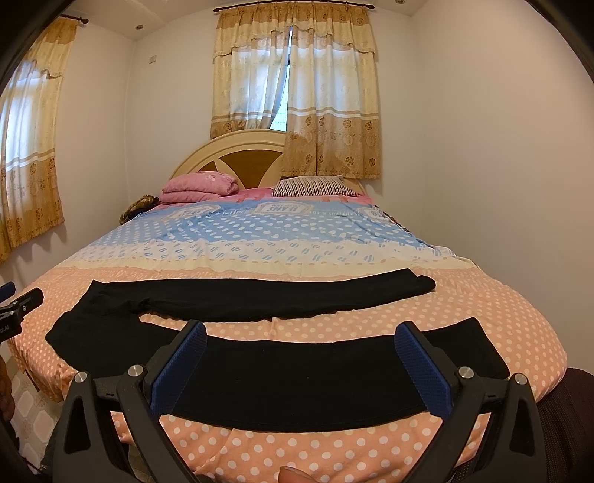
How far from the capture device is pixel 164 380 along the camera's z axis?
62mm

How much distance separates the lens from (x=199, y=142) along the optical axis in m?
1.798

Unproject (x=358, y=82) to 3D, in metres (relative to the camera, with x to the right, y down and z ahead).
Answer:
(0.530, -1.538, 1.547)

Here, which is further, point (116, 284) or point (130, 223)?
point (130, 223)

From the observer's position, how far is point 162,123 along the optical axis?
1.683 m

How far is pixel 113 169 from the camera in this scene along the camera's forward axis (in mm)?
1631

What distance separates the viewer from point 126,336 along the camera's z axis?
0.963 feet

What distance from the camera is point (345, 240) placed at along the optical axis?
0.733m

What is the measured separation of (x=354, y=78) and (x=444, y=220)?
147.3cm

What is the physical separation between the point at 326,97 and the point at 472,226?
5.050 feet

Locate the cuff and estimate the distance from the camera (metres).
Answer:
(479, 346), 0.218 metres

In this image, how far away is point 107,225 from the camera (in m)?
1.643

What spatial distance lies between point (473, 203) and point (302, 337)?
1.552 meters

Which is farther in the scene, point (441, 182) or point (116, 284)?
point (441, 182)

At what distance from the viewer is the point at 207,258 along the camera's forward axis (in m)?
0.625

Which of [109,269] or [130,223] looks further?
[130,223]

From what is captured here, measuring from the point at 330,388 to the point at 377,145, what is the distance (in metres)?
2.036

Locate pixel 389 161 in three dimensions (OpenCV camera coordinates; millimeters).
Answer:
(835, -864, 1843)
